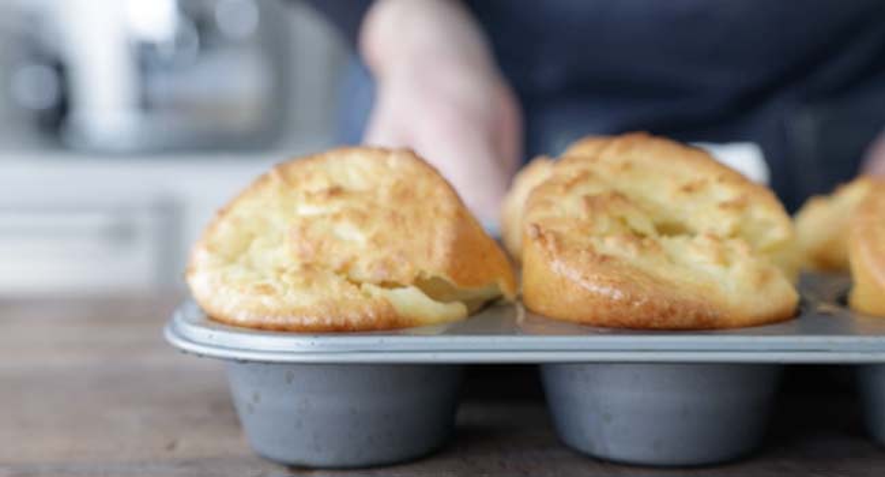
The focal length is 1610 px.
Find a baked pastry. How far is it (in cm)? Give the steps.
Pixel: (347, 248)
Edge pixels: (192, 254), (494, 243)
Size in pixels = sqrt((494 - 192)**2 + (254 - 243)**2) = 302 px
Physical size ~ 8.1 cm
Depth = focal length * physical size / size in pixels = 1610 * 8.1 / 302 = 43.2 cm
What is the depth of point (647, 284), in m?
0.414
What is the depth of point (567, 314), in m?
0.421
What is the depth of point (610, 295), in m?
0.411
